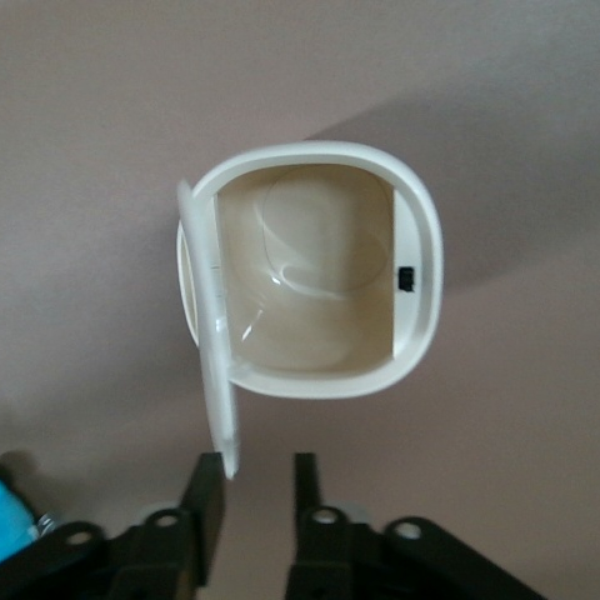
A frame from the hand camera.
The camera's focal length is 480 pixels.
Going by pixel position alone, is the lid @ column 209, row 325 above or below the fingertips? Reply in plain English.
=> The lid @ column 209, row 325 appears above the fingertips in the picture.
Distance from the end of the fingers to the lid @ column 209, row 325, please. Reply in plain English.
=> It measures 4.2 inches.
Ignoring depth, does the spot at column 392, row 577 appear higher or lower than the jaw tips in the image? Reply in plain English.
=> In the image, the spot at column 392, row 577 appears lower than the jaw tips.
